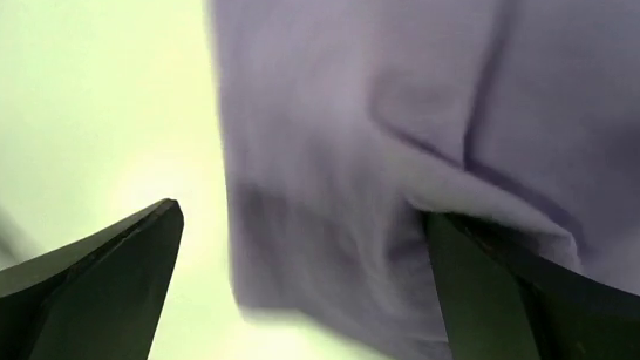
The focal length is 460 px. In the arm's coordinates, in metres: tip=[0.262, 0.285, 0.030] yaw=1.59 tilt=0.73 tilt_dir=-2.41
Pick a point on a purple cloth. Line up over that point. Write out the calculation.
Purple cloth: at (465, 41)
Spot straight below the gripper: (326, 195)
Offset right in the picture: about 0.042 m
Offset up in the picture: about 0.055 m
Picture right, in the arm's axes = (cos(yaw), sin(yaw)) = (cos(1.59), sin(1.59)) = (-0.019, 1.000)
Picture up, in the arm's axes = (-sin(yaw), cos(yaw)) = (-1.000, -0.019)
Move = offset right * picture right + offset up * picture up = 0.042 * (-0.019, 1.000) + 0.055 * (-1.000, -0.019) = (-0.056, 0.041) m
Goal = tip + move = (0.262, 0.285) + (-0.056, 0.041) = (0.206, 0.326) m
Distance to move = sqrt((-0.056)^2 + 0.041^2) = 0.069 m
Lined up already (within 0.02 m)? 0.069 >= 0.02, so no
